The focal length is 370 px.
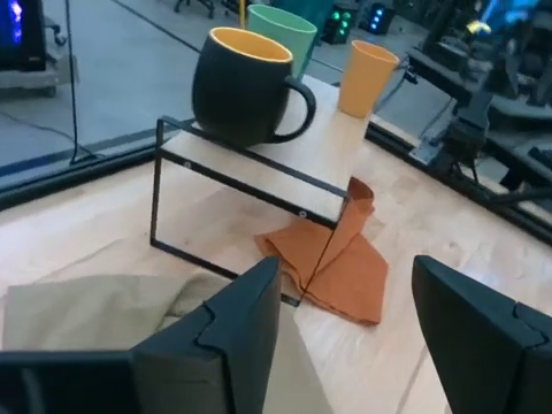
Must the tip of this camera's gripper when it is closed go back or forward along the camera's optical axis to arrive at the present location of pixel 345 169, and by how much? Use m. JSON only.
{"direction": "forward", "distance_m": 0.354}

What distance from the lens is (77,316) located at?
37.0cm

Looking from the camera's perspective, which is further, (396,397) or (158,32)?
(158,32)

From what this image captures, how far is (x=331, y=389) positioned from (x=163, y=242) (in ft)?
0.887

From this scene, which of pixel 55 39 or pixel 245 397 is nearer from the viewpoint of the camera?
pixel 245 397

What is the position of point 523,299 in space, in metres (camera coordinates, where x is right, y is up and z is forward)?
(0.422, -0.158, 0.588)

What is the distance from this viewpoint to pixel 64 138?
197.7 cm

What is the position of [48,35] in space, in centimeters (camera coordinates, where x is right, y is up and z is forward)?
(-138.4, 105.7, 243.2)

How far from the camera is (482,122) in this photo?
0.775m

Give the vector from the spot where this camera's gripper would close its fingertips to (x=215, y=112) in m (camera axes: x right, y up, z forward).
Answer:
(-0.082, 0.117, 0.280)

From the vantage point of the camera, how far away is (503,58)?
53.2 centimetres

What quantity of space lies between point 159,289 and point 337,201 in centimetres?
21.5

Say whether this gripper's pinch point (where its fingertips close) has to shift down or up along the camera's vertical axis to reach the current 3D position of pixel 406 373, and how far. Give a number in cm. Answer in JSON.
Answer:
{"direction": "down", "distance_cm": 17.7}

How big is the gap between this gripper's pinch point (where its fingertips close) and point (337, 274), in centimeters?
42.1

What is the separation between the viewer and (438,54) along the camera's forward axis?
1.214 meters

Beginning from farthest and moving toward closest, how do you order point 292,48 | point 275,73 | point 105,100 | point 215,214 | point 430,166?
point 105,100 → point 430,166 → point 215,214 → point 292,48 → point 275,73

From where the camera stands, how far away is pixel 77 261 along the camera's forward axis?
17.29 inches

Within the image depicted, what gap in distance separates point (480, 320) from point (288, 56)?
371 millimetres

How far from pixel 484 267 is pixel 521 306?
2.165 ft

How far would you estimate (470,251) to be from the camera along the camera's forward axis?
66.1 cm

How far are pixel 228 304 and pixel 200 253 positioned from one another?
42.6 centimetres

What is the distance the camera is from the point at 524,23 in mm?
553

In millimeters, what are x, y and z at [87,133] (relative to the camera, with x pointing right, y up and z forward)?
(-977, 383, 2057)

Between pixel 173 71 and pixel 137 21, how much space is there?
3.478ft

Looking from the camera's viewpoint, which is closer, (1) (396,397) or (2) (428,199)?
(1) (396,397)

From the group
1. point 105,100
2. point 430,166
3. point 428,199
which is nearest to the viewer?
point 428,199

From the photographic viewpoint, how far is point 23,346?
1.137 ft
